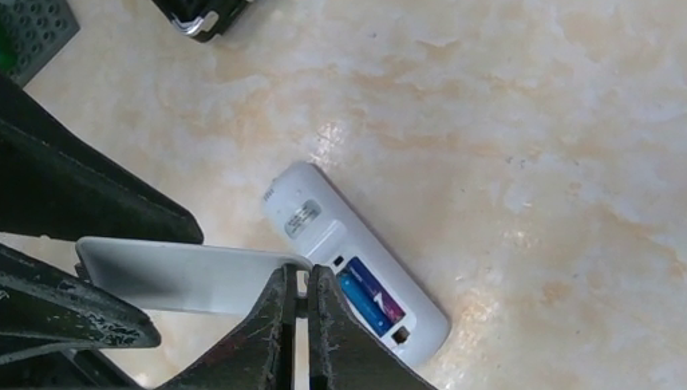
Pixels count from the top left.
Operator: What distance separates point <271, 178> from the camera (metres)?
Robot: About 0.393 m
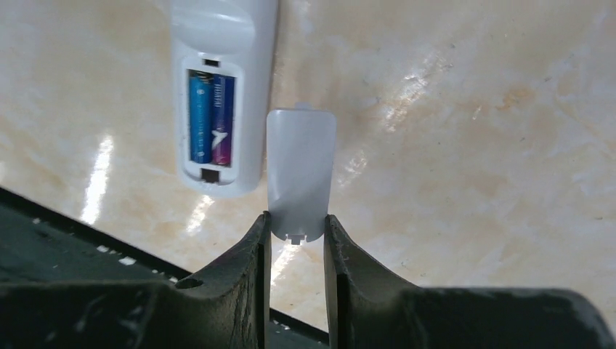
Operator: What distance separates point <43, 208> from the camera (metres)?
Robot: About 0.207 m
